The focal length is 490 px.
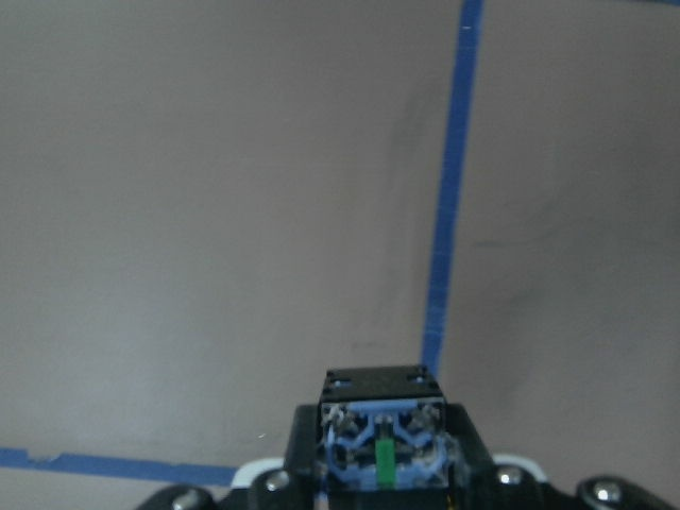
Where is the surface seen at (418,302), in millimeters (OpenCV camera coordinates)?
(36, 21, 230)

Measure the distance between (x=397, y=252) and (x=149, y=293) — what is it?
0.385 feet

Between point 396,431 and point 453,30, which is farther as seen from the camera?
point 453,30

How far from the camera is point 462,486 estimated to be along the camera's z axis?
0.12 meters

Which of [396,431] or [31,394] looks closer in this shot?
[396,431]

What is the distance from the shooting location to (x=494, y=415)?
233mm

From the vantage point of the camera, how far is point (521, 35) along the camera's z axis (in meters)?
0.22

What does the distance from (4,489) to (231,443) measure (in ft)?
0.37

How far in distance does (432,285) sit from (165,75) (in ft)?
0.51

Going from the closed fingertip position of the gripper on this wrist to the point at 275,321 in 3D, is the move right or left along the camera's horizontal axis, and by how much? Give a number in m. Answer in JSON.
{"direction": "left", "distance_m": 0.043}

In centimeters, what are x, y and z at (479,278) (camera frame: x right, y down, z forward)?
(6.4, 1.0, 22.9)

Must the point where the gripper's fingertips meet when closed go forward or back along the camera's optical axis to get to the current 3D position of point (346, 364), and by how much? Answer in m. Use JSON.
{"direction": "forward", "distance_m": 0.071}

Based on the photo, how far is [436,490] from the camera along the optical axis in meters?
0.13

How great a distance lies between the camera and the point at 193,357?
232mm

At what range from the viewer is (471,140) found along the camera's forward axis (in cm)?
22.5

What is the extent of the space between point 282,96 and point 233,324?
0.353 feet

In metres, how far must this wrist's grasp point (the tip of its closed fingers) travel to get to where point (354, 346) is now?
0.07

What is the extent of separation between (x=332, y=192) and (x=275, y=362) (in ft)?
0.28

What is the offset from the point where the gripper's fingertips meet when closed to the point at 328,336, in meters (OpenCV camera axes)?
(-0.018, -0.021, 0.070)

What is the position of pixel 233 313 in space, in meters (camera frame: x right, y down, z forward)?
(-0.051, 0.027, 0.231)

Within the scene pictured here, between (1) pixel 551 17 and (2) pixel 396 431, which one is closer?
(2) pixel 396 431

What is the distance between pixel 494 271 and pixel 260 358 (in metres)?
0.12

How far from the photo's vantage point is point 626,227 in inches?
8.92

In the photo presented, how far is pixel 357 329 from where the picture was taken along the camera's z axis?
0.23 metres

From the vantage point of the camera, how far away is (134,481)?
0.24m
